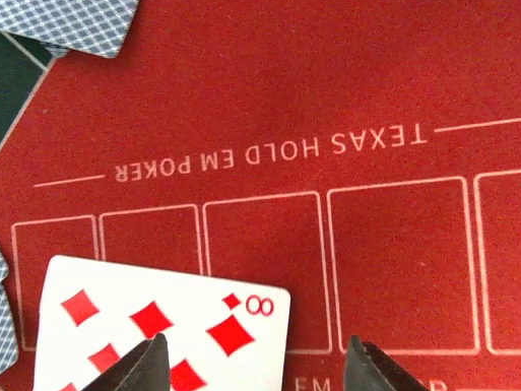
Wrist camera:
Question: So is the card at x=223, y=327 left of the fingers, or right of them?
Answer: Left.

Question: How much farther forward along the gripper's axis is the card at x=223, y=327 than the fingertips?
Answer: 20 mm.

